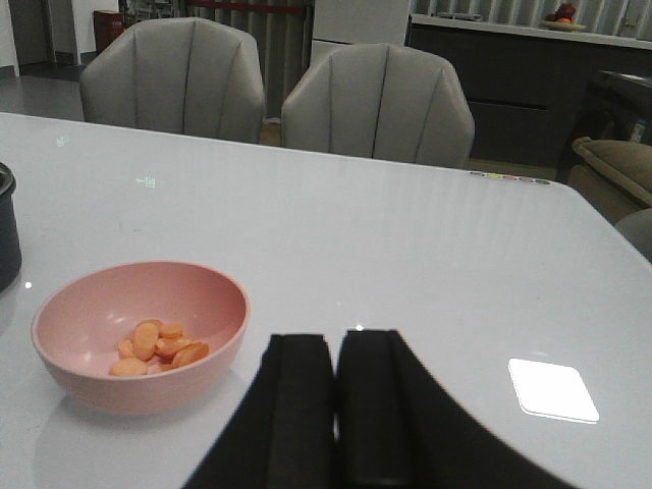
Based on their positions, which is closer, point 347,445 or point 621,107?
point 347,445

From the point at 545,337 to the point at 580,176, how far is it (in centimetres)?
125.3

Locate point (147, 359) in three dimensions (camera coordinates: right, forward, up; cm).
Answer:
(-12.5, 35.9, -9.0)

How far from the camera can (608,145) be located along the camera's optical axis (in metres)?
1.498

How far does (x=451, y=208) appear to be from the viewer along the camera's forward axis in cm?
72.5

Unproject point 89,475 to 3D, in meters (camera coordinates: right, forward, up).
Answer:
(-0.133, 0.287, -0.138)

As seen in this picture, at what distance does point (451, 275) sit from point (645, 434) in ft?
0.747

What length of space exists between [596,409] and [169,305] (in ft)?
1.095

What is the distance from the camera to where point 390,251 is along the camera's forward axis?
0.584m

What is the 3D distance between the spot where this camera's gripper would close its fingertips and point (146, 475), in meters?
0.230

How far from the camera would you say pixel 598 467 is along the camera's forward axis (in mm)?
330

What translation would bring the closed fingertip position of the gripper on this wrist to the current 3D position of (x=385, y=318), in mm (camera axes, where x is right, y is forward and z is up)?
(54, 342, -46)

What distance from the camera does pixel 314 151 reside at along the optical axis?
1.282m

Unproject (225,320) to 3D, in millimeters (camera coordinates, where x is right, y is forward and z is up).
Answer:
(-74, 378, -66)

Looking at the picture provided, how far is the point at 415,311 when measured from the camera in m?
0.474

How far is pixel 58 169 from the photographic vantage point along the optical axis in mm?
711

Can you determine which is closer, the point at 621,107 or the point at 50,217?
the point at 50,217

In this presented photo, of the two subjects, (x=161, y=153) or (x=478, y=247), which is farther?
(x=161, y=153)

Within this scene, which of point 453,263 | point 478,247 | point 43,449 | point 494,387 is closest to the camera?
point 43,449

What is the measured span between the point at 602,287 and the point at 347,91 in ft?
2.883

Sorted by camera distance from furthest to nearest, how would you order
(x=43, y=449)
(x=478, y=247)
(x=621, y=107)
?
(x=621, y=107), (x=478, y=247), (x=43, y=449)

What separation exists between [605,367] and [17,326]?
1.579 feet

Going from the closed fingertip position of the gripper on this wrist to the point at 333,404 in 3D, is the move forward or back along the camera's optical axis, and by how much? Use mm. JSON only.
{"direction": "back", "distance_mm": 30}

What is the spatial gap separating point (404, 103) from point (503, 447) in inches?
49.84

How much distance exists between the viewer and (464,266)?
1.863ft

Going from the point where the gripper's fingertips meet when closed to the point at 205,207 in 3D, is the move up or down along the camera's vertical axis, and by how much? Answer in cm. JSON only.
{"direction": "up", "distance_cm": 6.4}

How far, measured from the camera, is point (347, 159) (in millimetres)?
899
